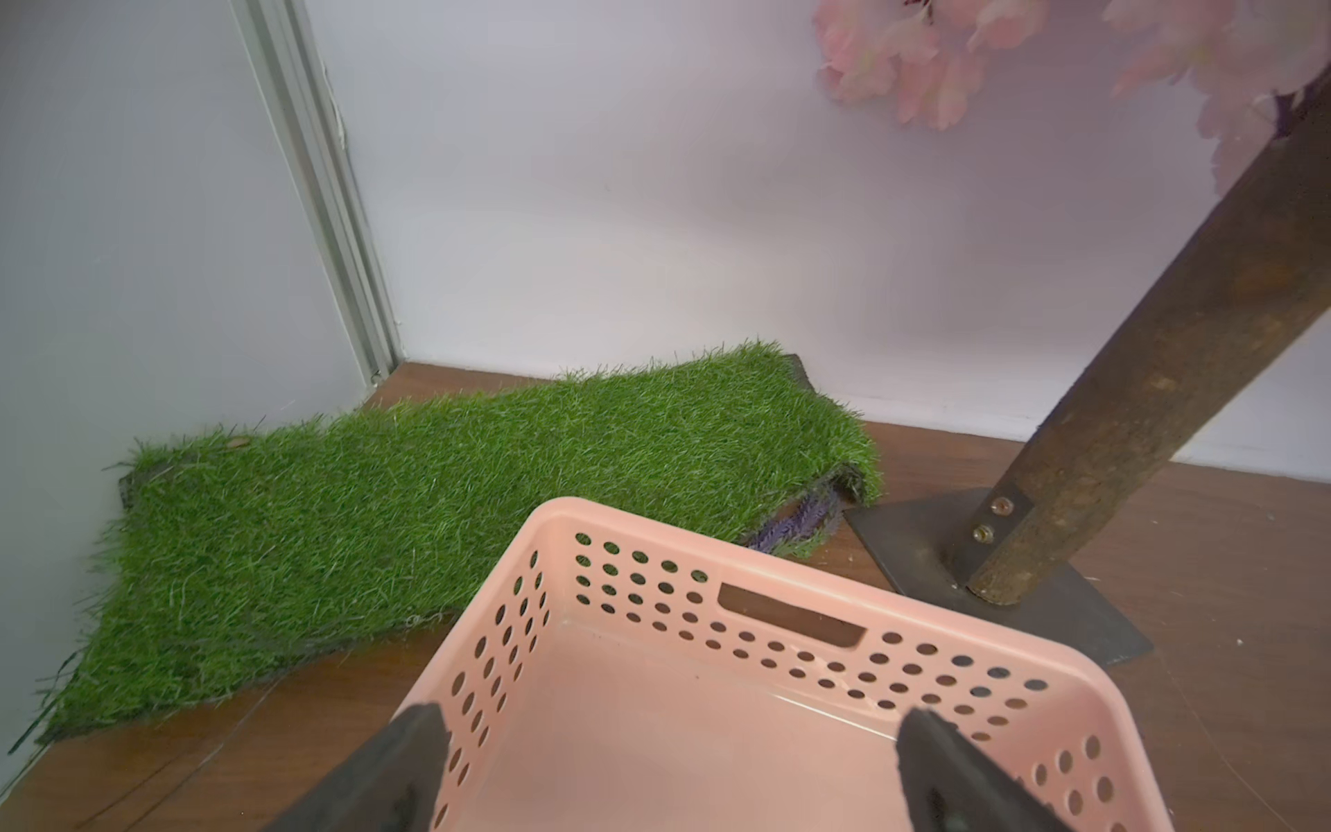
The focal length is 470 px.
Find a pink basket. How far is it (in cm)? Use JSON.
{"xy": [635, 708], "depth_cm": 25.4}
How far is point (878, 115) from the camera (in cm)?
34.3
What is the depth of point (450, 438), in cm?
35.2
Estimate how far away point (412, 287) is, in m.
0.459
